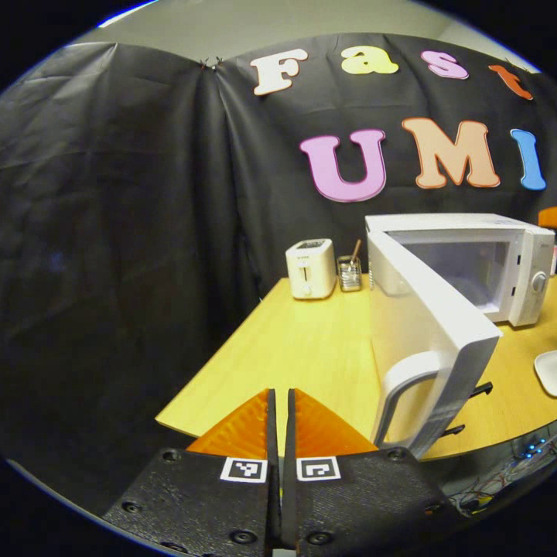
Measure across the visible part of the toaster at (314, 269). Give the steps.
Actual span ≈ 13.5 cm
Opposite edges: (288, 272), (335, 267)
Apparent span = √((335 - 288)² + (272 - 267)²) = 47 px
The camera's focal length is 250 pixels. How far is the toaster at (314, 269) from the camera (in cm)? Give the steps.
Depth = focal length × actual span / apparent span = 250 × 13.5 / 47 = 71.8 cm
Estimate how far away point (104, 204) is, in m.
0.439
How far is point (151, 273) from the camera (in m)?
0.570
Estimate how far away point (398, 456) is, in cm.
6.2
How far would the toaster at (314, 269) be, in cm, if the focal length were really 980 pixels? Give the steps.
Depth = focal length × actual span / apparent span = 980 × 13.5 / 47 = 281.5 cm
